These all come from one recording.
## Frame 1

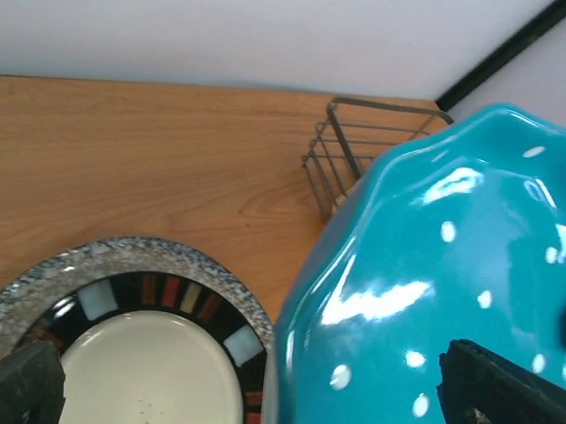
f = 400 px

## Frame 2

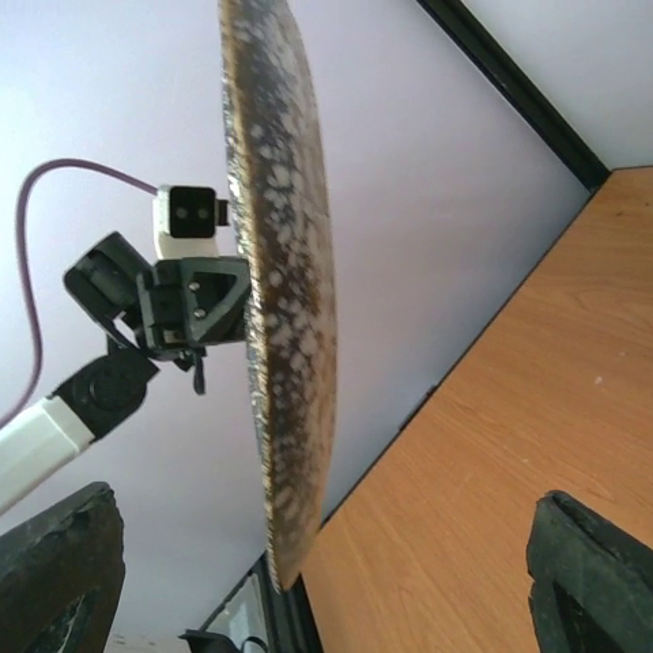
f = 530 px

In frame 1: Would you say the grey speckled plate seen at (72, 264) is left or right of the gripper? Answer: Left.
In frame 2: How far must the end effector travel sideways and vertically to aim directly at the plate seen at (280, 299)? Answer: Just 1.1 centimeters left and 2.4 centimeters up.
